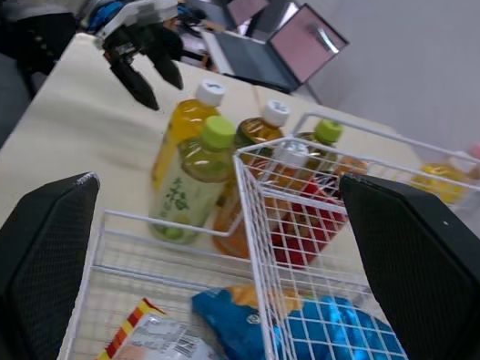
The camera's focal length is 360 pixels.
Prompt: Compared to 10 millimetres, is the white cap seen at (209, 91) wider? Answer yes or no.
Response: yes

